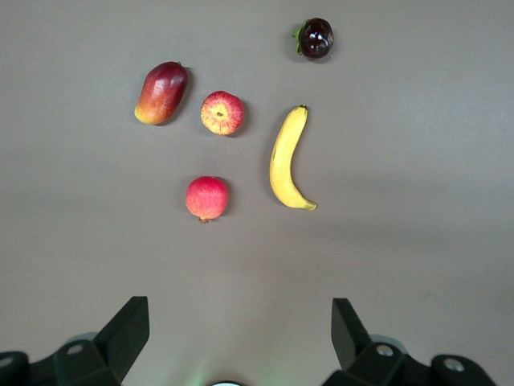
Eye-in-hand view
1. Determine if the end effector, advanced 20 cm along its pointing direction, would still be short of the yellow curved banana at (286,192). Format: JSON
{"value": true}
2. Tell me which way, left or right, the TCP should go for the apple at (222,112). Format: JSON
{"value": "left"}
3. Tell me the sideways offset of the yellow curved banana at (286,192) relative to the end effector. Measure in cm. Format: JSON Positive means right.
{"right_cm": 5.8}
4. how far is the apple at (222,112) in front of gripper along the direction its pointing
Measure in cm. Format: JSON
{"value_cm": 37.1}
